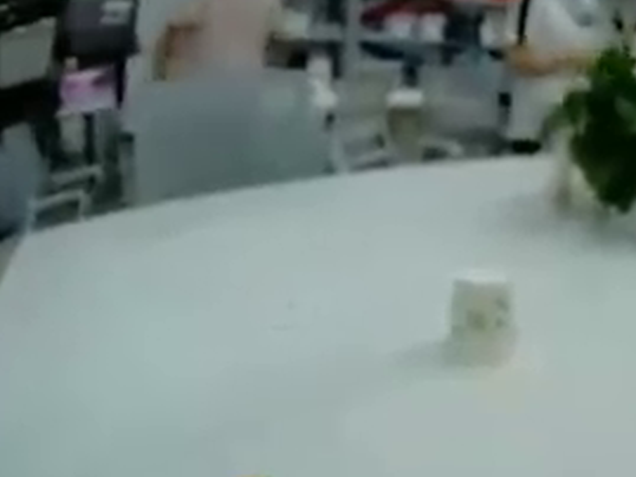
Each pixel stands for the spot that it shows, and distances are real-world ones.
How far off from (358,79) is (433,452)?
2407mm

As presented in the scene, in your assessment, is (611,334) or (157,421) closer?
(157,421)

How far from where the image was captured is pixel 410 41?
5116 millimetres

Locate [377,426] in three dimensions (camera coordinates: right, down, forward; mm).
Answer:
(40, 148, 383)

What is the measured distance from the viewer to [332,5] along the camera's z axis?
4.865 meters

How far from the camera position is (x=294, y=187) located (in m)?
1.113

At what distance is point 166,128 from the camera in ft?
3.571

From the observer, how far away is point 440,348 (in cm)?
47.6

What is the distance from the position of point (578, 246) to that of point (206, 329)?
1.784 feet

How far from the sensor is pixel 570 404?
1.202ft

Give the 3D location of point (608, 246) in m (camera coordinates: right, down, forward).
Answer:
(0.441, 0.010, 0.677)

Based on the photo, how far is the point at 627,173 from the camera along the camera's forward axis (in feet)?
2.167

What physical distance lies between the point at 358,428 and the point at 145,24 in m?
5.111

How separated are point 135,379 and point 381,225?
1.611 ft

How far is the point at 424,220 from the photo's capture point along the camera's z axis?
844mm

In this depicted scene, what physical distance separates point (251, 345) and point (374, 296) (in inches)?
6.57

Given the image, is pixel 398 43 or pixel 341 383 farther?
pixel 398 43

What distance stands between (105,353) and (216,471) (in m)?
0.244

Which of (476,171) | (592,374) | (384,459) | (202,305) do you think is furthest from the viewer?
(476,171)

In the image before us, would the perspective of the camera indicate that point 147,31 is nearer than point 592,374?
No

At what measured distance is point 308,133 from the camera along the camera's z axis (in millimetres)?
1176

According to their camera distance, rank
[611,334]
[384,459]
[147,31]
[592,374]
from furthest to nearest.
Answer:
1. [147,31]
2. [611,334]
3. [592,374]
4. [384,459]

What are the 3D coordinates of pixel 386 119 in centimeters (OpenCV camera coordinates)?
(34.3, -63.5, 264.5)
